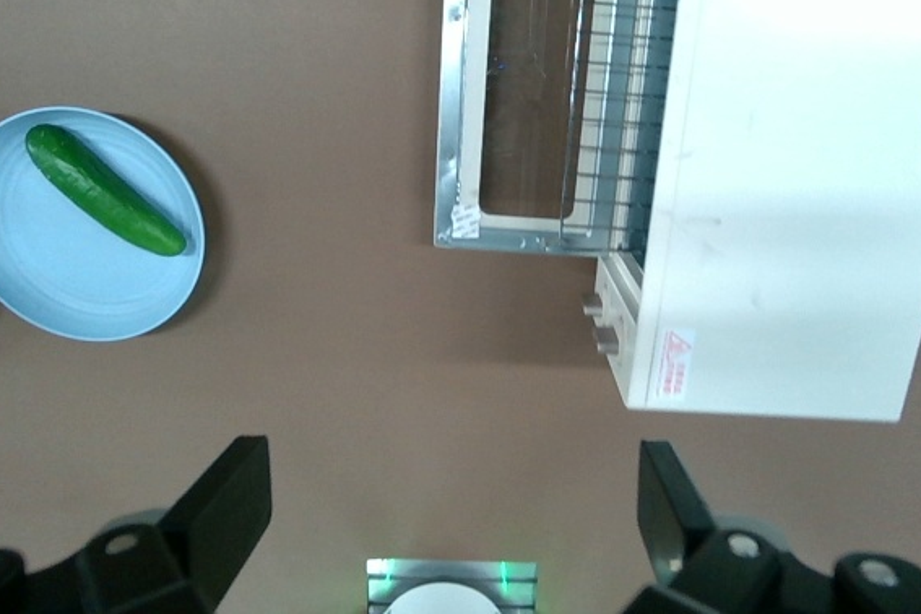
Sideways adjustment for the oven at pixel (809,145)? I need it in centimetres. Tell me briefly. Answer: 20.2 cm right or so.
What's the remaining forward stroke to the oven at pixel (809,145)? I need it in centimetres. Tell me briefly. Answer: 25.5 cm forward.
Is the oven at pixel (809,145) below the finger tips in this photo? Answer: No.
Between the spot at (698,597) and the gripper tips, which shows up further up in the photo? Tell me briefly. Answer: The gripper tips are further up in the photo.
